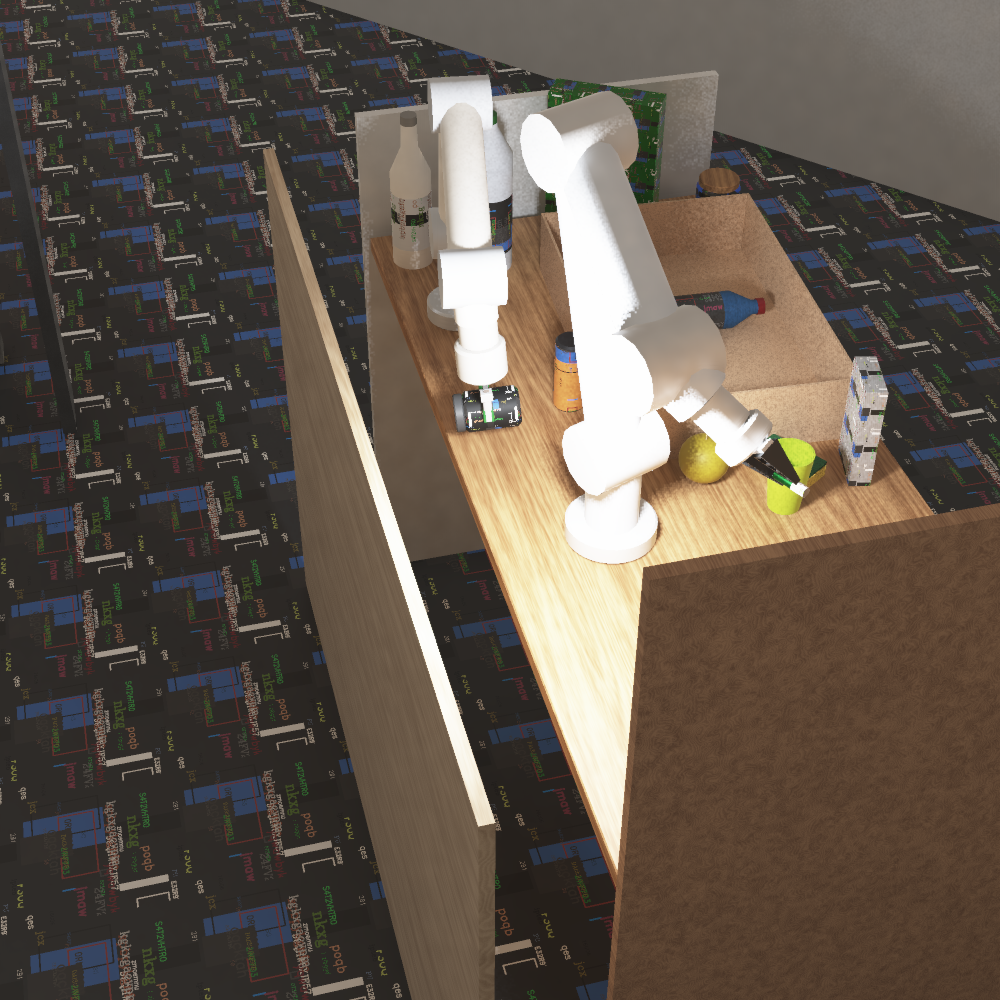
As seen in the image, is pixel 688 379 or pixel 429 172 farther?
pixel 429 172

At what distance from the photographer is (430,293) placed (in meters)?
2.963

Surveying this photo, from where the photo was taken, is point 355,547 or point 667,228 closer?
point 355,547

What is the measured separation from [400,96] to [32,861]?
127.10 inches

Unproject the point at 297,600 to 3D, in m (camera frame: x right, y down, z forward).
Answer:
(-0.456, 0.226, 3.675)

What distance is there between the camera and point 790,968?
86.56 inches

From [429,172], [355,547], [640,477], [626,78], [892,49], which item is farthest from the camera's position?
[626,78]

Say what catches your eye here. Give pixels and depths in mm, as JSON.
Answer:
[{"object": "box", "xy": [862, 421], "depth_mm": 2522}, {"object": "jar", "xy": [474, 410], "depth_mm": 2586}]

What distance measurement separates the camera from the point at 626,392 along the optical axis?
6.676 ft

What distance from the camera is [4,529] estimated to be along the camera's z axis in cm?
385.3

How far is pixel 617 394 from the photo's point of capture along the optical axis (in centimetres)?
205.4

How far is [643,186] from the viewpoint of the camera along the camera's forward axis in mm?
3045

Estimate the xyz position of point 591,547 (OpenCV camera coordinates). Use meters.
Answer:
(0.137, 0.071, 2.450)

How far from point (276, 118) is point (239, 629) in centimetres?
239.6

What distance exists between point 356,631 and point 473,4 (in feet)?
11.458

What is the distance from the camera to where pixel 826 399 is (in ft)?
8.659

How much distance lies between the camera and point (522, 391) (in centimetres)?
279.5

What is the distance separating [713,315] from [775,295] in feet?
0.536
